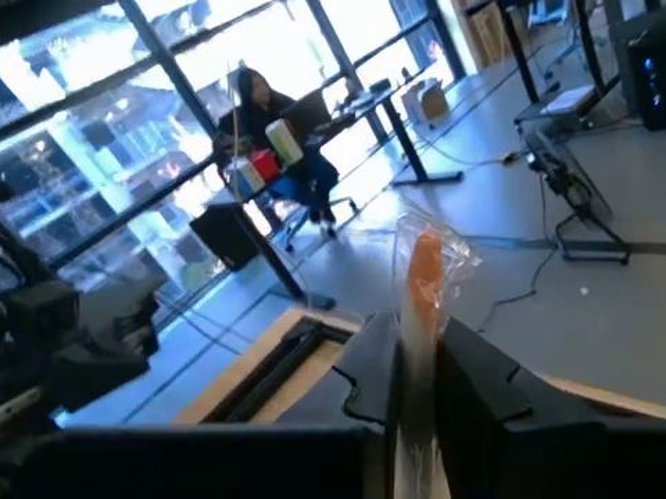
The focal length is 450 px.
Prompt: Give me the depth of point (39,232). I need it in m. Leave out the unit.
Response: 3.24

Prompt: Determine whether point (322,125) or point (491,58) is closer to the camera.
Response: point (322,125)

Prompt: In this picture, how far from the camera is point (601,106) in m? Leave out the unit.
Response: 2.83

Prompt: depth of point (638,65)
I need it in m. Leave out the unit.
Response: 2.22

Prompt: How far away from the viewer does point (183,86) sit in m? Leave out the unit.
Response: 3.54

